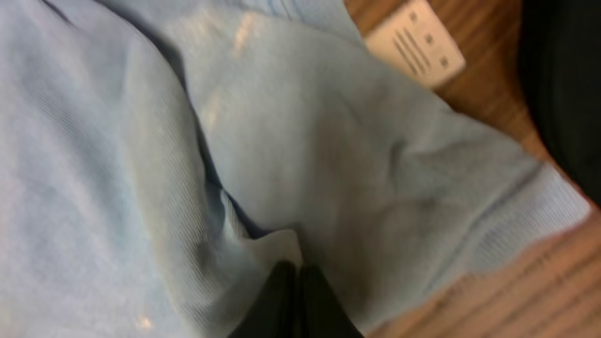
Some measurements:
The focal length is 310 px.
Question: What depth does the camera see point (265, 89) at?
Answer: 99 millimeters from the camera.

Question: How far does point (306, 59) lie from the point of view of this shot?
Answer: That's 97 millimeters.

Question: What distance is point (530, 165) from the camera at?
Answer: 99 millimeters, roughly.

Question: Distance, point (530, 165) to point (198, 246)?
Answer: About 115 millimeters, straight-line.

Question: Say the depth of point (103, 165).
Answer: That's 110 millimeters.

